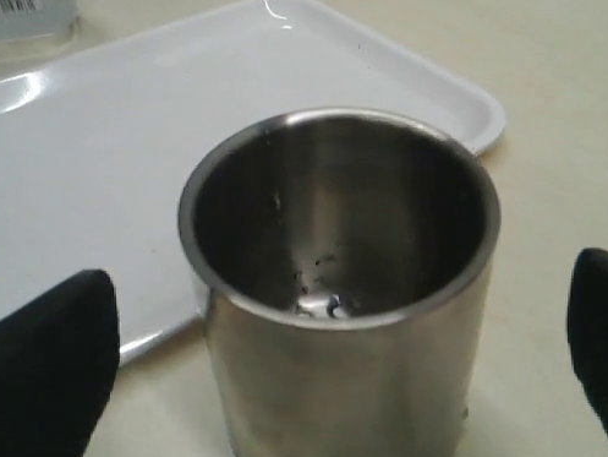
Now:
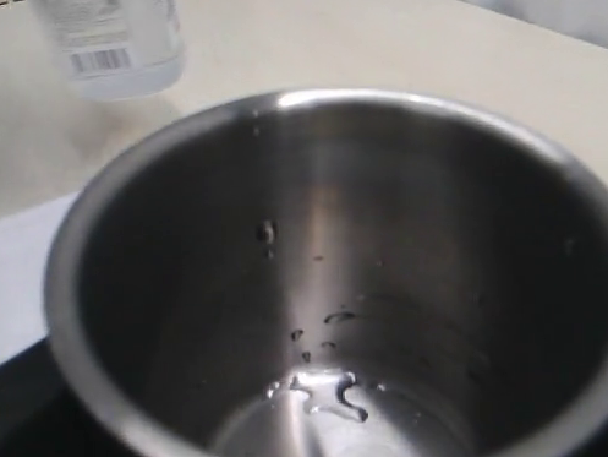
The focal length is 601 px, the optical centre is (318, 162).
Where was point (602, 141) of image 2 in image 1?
[526, 9]
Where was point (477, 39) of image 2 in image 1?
out of view
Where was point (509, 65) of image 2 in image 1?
out of view
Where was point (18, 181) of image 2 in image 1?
out of view
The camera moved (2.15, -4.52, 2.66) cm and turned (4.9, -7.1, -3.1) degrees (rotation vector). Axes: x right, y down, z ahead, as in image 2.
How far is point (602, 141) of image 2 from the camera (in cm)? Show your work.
In image 1: (526, 9)
Lens distortion: small
Without the rotation = (526, 9) rotated by (-4.9, 7.1, 3.1) degrees = (616, 70)
Shift in y = 70 - 141 = -71 px
Pixels from centre = 70 - 162 = -92 px
Depth = (focal length * move down - pixels from centre * move ahead) / shift = (601 * (-4.52) - (-92) * 2.66) / (-71) = (-2716.52 - (-244.72)) / (-71) = -2471.8 / (-71) = 34.8 cm
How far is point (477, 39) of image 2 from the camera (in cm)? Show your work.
In image 1: out of view, so can't triangulate
Estimated depth: about 49.4 cm
